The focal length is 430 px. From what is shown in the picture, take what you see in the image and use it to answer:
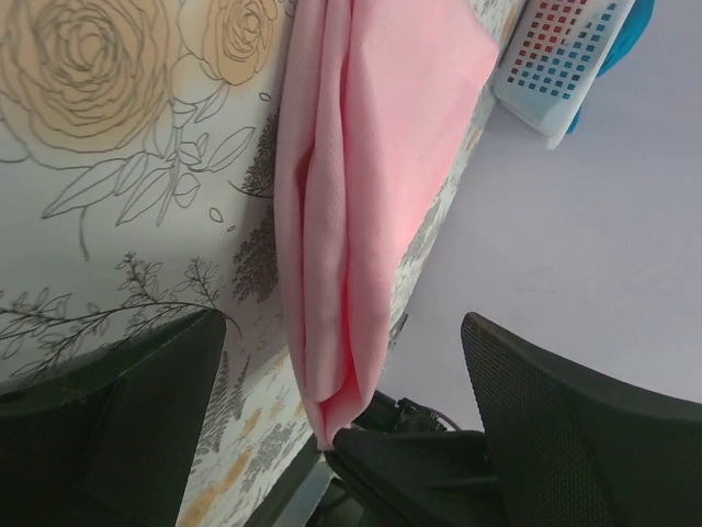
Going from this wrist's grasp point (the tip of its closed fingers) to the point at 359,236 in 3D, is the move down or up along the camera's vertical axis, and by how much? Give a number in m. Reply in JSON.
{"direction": "up", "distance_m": 0.028}

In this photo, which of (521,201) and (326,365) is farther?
(521,201)

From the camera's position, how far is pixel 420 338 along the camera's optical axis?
906mm

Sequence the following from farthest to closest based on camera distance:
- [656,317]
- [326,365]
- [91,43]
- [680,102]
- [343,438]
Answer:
[656,317] → [680,102] → [343,438] → [326,365] → [91,43]

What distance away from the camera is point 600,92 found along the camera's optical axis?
2.217 feet

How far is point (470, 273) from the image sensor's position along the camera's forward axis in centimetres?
82.2

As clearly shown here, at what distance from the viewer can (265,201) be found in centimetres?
15.2

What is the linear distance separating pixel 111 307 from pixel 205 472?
0.147 metres

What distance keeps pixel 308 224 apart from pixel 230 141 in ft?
0.114

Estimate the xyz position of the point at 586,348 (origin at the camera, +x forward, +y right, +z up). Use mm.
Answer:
(782, 447, -149)

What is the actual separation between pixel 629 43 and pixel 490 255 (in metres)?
0.398

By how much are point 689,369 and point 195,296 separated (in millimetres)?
891

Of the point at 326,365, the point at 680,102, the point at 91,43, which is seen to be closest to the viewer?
the point at 91,43

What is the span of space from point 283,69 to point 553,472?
0.400 ft

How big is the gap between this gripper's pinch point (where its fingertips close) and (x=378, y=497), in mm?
70

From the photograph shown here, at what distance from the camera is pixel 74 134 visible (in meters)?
0.077

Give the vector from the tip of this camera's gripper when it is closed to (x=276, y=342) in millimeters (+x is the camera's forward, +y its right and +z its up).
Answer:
(79, -33, -22)

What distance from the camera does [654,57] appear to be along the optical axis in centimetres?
64.1

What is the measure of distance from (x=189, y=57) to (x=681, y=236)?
0.832m

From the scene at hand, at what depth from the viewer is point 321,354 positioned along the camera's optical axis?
14.6 centimetres

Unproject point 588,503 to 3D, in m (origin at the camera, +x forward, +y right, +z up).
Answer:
(0.072, 0.042, -0.040)

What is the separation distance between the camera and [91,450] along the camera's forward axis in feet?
0.242

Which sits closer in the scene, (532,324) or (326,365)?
(326,365)

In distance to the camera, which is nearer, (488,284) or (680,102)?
(680,102)

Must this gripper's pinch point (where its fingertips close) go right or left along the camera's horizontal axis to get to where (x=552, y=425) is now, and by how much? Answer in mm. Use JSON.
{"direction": "right", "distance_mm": 42}

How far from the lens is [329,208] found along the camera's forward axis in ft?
0.438

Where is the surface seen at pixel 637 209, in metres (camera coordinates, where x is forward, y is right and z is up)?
(0.698, 0.485, 0.096)
